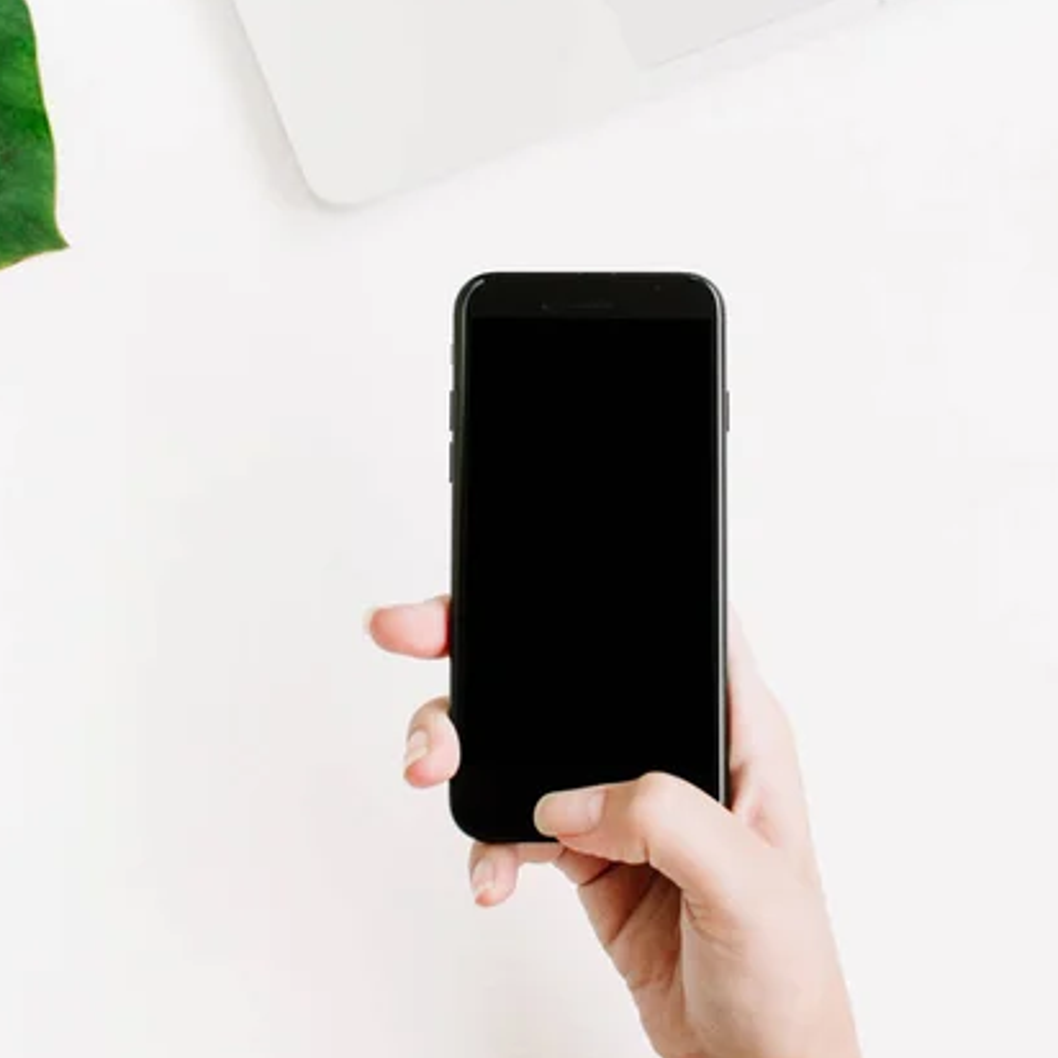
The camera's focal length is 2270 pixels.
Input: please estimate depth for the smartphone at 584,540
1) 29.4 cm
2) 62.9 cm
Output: 2) 62.9 cm
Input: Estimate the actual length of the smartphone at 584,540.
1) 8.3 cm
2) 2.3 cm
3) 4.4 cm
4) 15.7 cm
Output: 4) 15.7 cm
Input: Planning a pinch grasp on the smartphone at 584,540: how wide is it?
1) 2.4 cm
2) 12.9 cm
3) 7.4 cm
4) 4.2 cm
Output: 3) 7.4 cm
